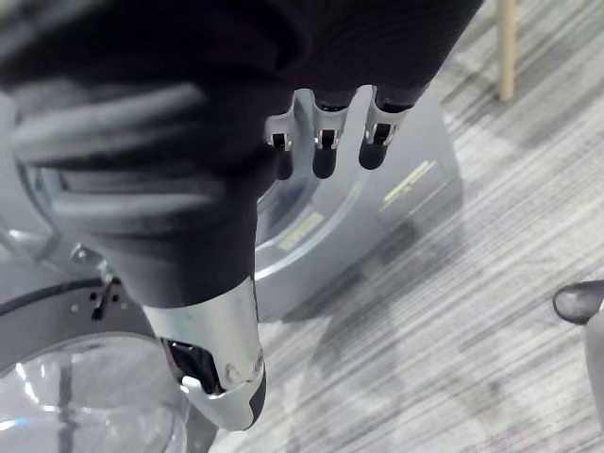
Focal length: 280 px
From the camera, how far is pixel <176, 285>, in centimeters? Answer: ~7.3 cm.
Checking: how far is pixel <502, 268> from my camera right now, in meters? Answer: ~0.511 m.
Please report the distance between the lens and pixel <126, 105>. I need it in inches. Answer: ~1.8 in.
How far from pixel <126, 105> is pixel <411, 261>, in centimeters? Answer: ~63.4 cm.
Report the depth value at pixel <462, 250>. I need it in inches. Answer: ~21.9 in.
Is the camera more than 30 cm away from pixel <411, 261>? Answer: Yes.
